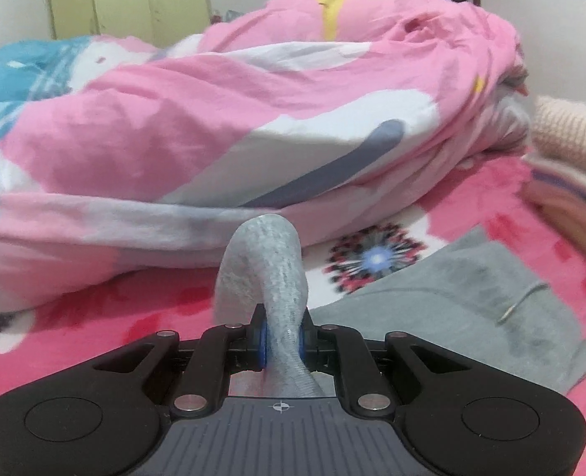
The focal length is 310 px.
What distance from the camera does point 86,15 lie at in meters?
1.26

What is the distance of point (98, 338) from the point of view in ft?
1.06

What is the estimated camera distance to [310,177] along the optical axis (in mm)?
325

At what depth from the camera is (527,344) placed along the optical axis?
230mm

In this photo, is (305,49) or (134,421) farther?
(305,49)

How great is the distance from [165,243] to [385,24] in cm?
49.3

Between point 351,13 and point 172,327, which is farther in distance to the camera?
point 351,13

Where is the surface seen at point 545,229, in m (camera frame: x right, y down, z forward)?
(0.458, -0.017, 0.423)

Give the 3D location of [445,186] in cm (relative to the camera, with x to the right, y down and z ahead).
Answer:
(28.1, -9.4, 52.0)

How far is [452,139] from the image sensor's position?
453 millimetres

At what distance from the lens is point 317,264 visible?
1.331 feet

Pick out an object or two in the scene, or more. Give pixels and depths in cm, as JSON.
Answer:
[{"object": "bed", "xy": [115, 319], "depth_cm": 34.7}, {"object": "grey garment", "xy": [468, 307], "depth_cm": 28.3}]

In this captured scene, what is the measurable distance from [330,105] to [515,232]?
36.4cm

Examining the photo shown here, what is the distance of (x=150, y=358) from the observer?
76 millimetres

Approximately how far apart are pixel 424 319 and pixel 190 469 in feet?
0.95

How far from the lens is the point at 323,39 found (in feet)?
1.29

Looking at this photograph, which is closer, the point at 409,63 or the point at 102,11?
the point at 409,63

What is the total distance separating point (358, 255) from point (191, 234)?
21.9cm
